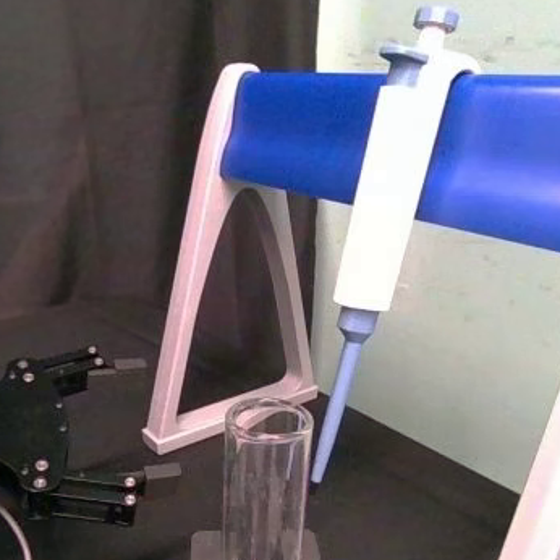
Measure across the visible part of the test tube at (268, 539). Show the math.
Physical span ≈ 1.7 cm
Edges: (224, 538), (301, 540)
Span in the image = √((301 − 224)² + (540 − 538)²) = 77 px
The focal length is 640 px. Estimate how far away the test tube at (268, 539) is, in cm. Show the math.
Depth = focal length × physical span / span in the image = 640 × 1.7 / 77 = 14.1 cm
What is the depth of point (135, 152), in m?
0.749
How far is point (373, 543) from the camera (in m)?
0.405
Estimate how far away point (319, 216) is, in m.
0.911
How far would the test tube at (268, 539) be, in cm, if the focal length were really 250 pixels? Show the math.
Depth = focal length × physical span / span in the image = 250 × 1.7 / 77 = 5.5 cm
